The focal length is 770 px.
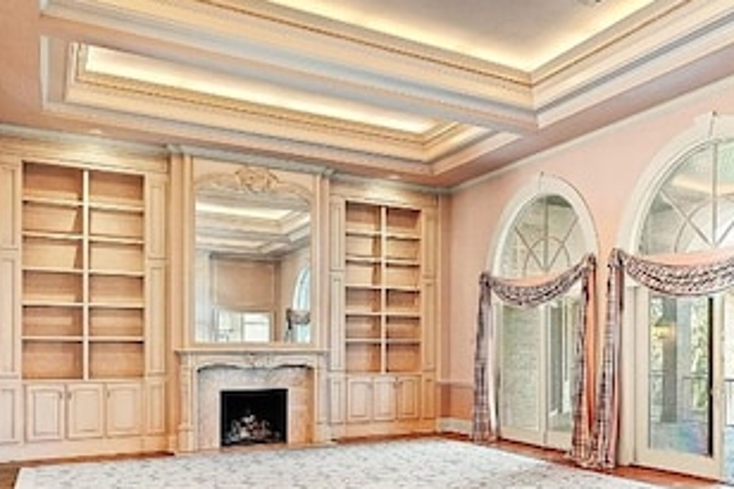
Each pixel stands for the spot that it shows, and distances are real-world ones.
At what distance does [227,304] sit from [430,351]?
2713 millimetres

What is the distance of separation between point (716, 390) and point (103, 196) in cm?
683

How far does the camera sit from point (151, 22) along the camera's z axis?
6.01m

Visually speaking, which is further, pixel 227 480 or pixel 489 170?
pixel 489 170

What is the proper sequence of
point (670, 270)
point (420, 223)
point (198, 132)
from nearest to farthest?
point (670, 270) < point (198, 132) < point (420, 223)

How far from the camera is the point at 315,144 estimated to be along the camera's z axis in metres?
8.92

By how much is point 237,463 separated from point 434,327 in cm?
357

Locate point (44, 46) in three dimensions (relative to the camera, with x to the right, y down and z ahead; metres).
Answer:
(-2.30, -1.41, 6.48)

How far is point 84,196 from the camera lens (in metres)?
8.99

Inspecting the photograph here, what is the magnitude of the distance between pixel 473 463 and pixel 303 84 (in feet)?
12.3

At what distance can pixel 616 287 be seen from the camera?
704 cm

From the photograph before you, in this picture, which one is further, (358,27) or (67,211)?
(67,211)

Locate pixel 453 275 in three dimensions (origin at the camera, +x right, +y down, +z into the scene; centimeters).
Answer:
(120, 43, 1033)

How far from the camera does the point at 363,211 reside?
1032cm

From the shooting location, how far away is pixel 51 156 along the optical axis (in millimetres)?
8848

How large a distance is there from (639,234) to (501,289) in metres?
2.38

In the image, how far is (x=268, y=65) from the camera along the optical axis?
659 cm

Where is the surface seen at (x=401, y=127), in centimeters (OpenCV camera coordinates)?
(45, -132, 917)

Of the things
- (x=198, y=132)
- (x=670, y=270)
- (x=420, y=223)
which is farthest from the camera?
(x=420, y=223)

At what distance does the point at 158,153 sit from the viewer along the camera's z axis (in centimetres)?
923

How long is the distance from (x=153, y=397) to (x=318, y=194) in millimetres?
2946

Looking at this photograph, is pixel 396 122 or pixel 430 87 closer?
pixel 430 87

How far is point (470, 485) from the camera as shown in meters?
6.11
